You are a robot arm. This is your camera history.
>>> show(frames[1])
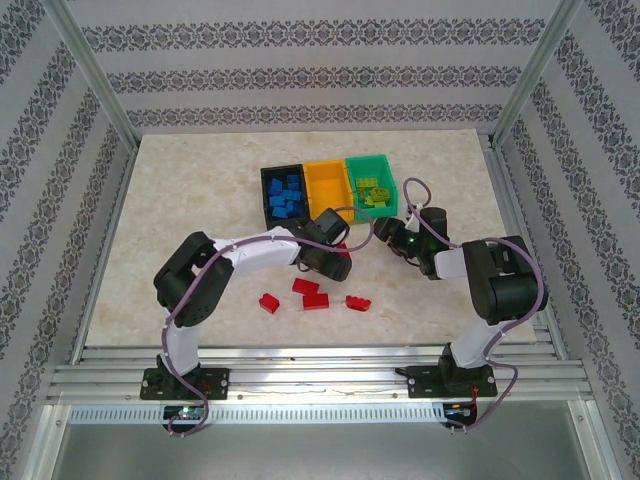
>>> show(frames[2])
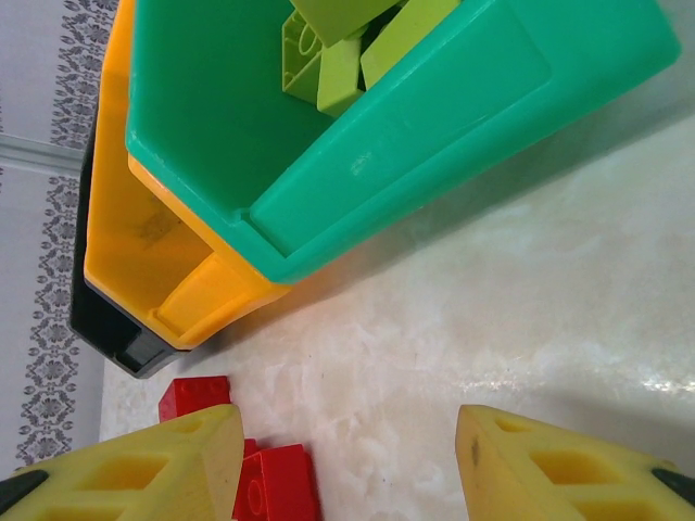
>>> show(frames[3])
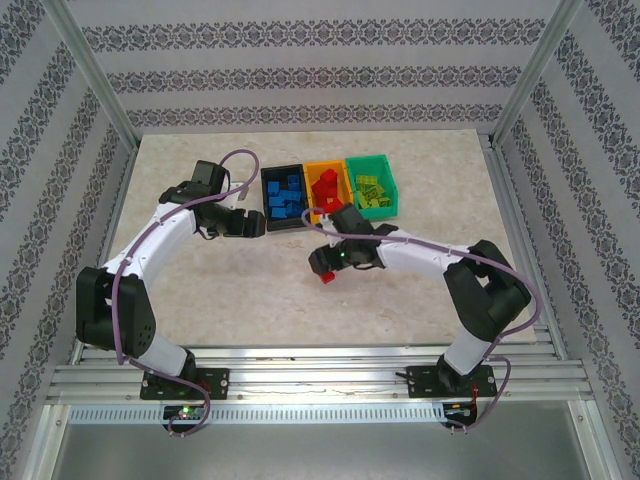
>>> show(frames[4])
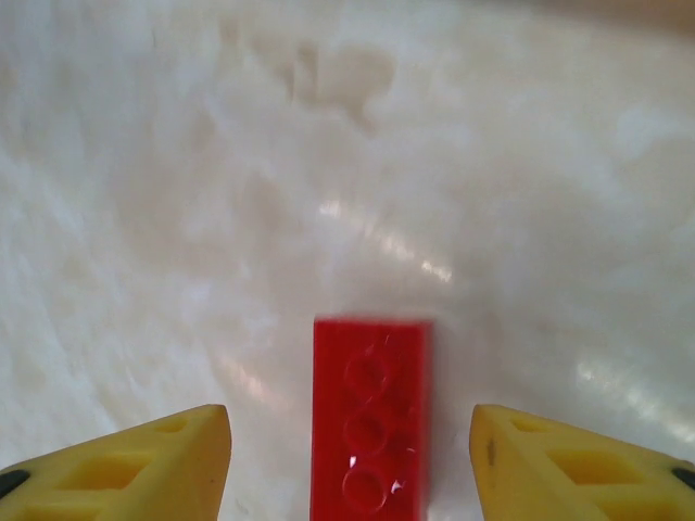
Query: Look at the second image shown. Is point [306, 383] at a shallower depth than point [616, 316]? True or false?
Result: false
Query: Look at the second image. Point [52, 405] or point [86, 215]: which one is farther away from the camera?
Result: point [52, 405]
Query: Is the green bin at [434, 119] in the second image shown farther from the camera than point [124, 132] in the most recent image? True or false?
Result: false
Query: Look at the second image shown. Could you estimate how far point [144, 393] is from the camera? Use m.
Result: 0.437 metres
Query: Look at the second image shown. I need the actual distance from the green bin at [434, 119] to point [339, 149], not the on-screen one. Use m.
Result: 0.025 metres
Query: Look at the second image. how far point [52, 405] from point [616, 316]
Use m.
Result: 0.819 metres
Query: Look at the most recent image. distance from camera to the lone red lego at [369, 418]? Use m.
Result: 0.118 metres
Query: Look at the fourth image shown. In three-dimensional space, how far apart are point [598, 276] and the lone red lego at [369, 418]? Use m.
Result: 0.078 metres
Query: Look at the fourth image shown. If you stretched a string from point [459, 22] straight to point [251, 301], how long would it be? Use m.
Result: 0.119 metres
